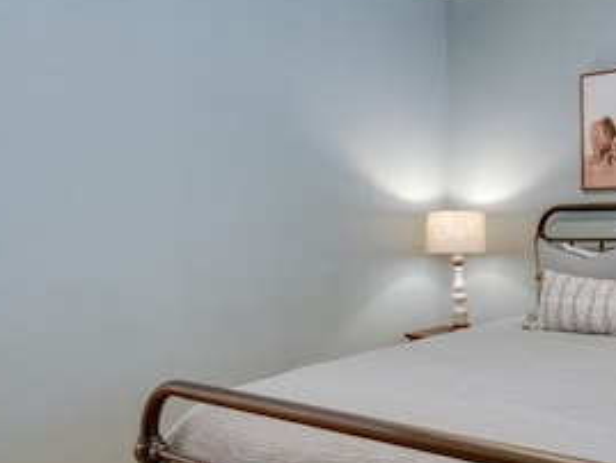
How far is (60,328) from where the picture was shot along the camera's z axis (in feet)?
8.32

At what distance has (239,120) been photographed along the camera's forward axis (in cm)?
310

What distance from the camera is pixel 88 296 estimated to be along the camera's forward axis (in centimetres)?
261

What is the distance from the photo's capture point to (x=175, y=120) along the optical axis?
2.87 metres

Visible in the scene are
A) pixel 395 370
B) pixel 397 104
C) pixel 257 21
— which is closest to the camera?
pixel 395 370

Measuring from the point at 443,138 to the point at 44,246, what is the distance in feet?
8.27

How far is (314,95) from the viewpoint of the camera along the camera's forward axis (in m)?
3.45

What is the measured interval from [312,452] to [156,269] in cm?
147

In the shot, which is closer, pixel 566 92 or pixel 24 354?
pixel 24 354

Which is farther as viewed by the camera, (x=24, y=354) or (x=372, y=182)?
(x=372, y=182)

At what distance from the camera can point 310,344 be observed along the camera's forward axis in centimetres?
340

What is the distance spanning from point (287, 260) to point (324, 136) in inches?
26.4

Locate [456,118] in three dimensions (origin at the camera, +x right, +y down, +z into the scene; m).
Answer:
(0.96, -0.72, 4.21)

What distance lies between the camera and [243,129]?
10.2 ft

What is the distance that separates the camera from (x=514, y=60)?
12.9 ft

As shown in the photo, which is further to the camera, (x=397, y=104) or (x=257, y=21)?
(x=397, y=104)

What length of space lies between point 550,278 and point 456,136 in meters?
1.46

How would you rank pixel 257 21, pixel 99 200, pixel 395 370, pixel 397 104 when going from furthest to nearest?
pixel 397 104, pixel 257 21, pixel 99 200, pixel 395 370

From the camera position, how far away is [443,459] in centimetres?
132

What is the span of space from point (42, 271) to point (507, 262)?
8.34ft

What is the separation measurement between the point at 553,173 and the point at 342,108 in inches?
49.7

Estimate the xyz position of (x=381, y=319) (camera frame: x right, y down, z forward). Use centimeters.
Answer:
(43, 50, 380)

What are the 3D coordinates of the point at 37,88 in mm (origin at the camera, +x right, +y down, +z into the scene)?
(-894, -487, 2492)
